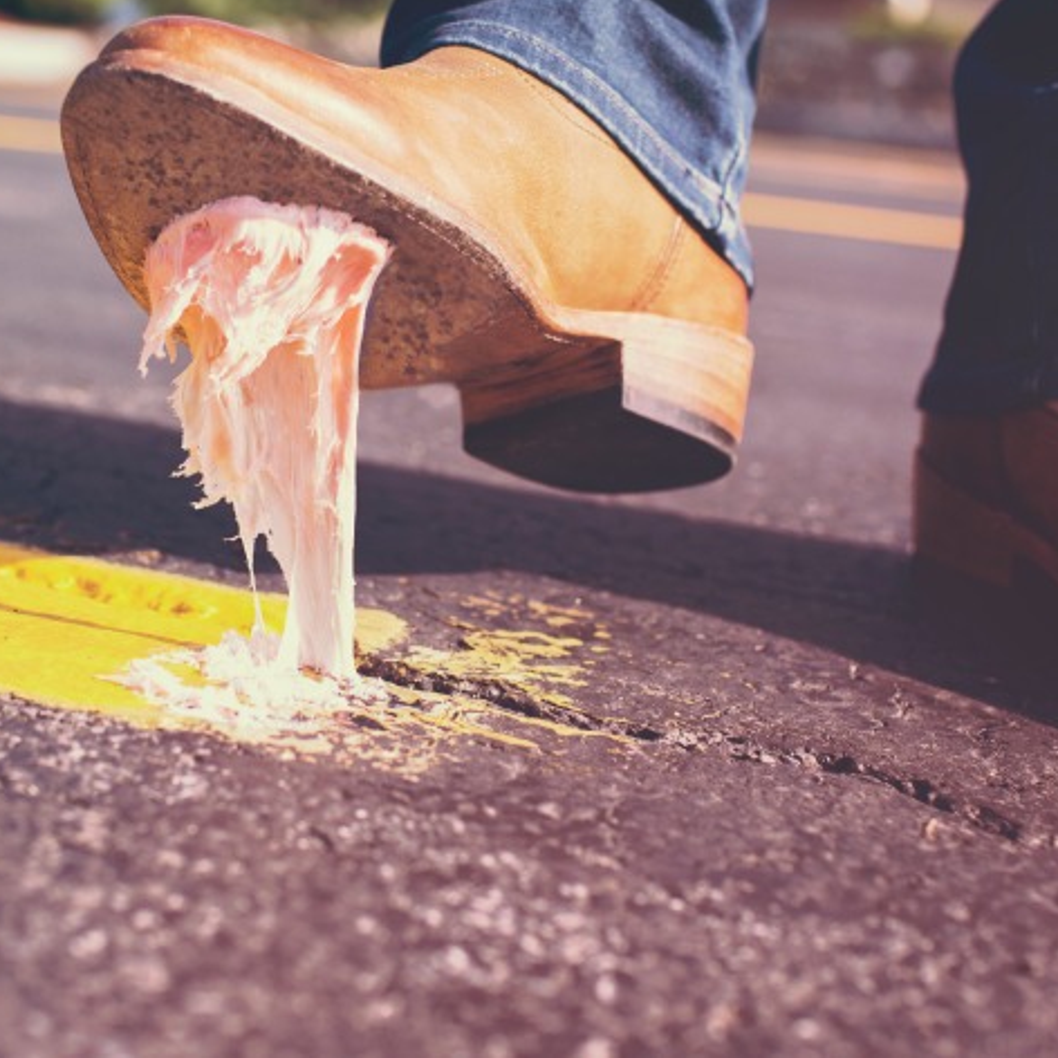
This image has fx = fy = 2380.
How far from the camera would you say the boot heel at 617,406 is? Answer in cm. Approximately 79.1 centimeters.
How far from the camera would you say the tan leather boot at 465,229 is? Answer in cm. Approximately 70.8 centimeters.
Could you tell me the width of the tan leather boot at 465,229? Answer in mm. Probably around 109 millimeters.
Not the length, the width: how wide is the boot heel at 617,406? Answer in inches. I'd estimate 2.4 inches.
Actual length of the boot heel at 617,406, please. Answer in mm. It measures roughly 98 millimeters.
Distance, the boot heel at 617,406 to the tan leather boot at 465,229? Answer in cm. Roughly 11.1 centimeters.
